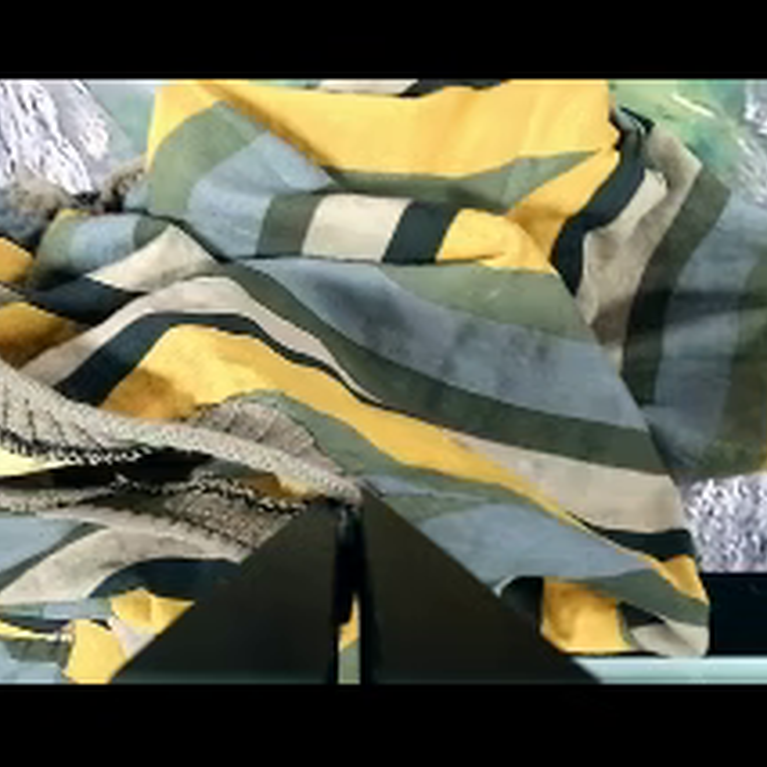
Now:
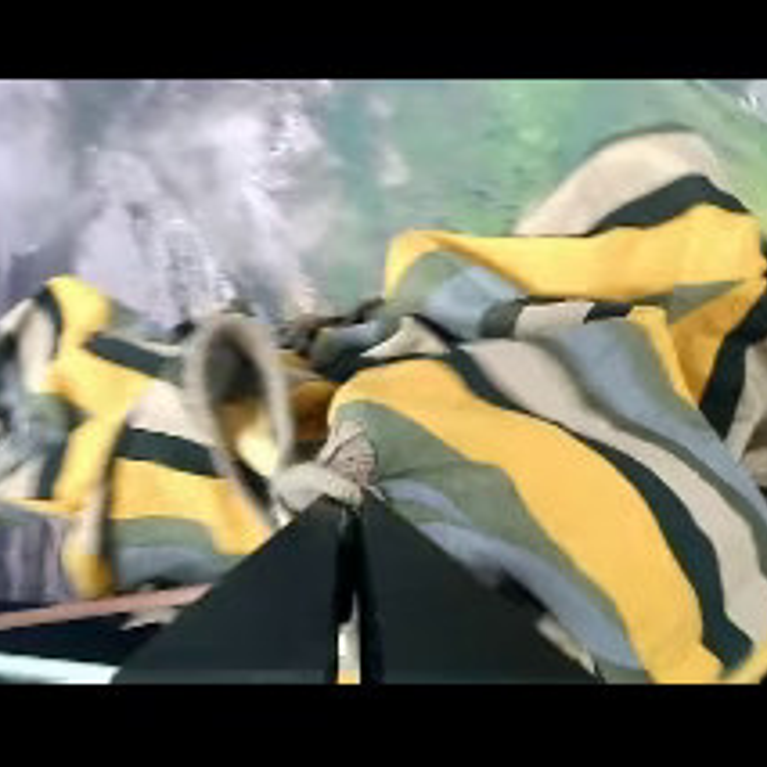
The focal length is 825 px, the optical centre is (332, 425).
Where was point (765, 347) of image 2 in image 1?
[604, 233]
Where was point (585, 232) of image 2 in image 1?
[409, 91]
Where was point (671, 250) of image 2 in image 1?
[512, 114]
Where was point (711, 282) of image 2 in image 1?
[558, 154]
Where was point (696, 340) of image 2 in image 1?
[535, 224]
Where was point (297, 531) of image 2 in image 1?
on the gripper
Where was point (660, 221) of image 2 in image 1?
[499, 81]
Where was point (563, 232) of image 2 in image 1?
[382, 92]
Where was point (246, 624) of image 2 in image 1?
on the gripper
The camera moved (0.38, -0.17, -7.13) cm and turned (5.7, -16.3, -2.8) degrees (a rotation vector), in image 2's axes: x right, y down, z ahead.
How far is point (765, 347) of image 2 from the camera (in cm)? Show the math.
Match in image 1: (604, 233)
Lens distortion: small
Corrected for the turn = (604, 233) rotated by (-5.7, 16.3, 2.8) degrees = (900, 317)
Parallax in x = 900 - 765 = 135 px
Pixels from centre = 900 - 332 = 568 px
Depth = (focal length × move right - pixels from centre × move ahead) / parallax = (825 × 0.38 - 568 × (-7.13)) / 135 = (313.5 - (-4049.84)) / 135 = 4363.34 / 135 = 32.3 cm
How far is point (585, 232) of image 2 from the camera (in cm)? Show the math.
Match in image 1: (409, 91)
Lens distortion: small
Corrected for the turn = (409, 91) rotated by (-5.7, 16.3, 2.8) degrees = (667, 173)
Parallax in x = 667 - 585 = 82 px
Pixels from centre = 667 - 332 = 335 px
Depth = (focal length × move right - pixels from centre × move ahead) / parallax = (825 × 0.38 - 335 × (-7.13)) / 82 = (313.5 - (-2388.55)) / 82 = 2702.05 / 82 = 33.0 cm
